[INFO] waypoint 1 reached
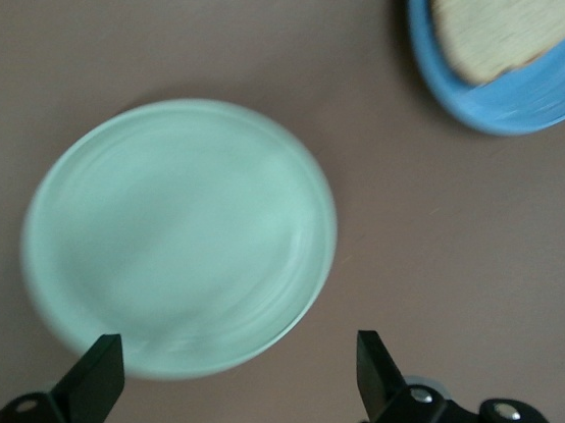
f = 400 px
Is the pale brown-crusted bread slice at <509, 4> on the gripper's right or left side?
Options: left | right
right
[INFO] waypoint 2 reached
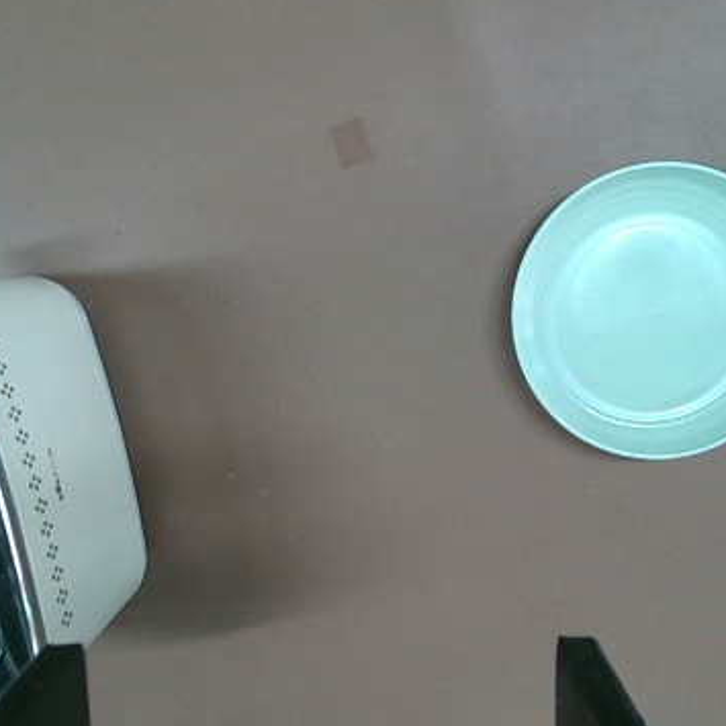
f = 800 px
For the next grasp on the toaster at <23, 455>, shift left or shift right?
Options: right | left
left
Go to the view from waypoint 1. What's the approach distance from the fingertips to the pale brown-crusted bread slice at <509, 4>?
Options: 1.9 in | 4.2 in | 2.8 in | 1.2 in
4.2 in
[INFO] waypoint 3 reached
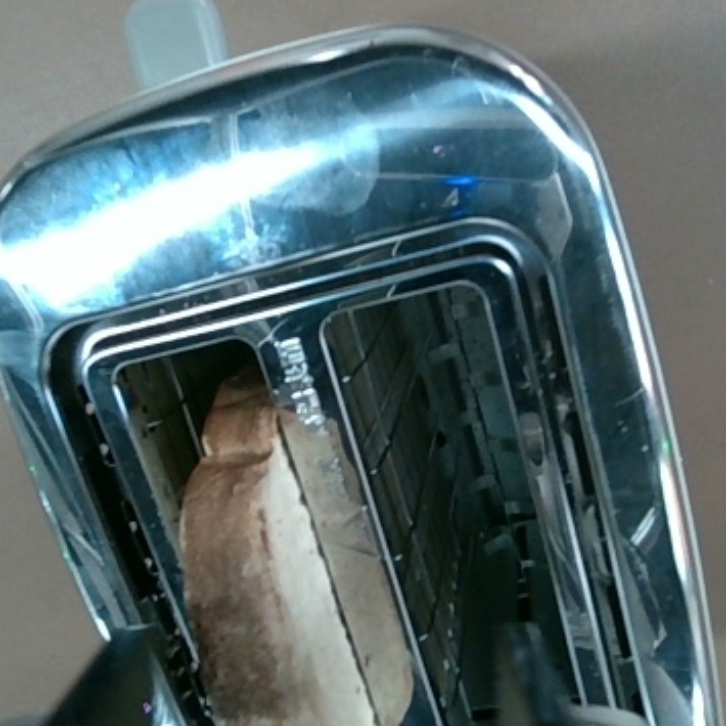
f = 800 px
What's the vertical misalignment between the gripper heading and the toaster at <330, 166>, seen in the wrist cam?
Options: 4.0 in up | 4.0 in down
4.0 in up
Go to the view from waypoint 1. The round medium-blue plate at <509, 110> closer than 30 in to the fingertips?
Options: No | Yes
Yes
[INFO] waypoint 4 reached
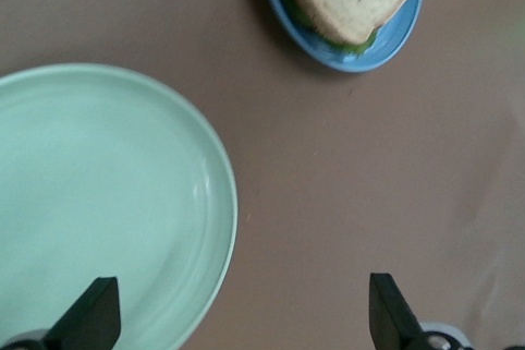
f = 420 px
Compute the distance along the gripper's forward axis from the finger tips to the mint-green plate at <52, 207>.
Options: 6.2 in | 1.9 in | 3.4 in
3.4 in
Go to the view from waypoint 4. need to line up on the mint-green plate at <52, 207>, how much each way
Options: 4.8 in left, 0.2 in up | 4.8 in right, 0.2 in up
4.8 in left, 0.2 in up
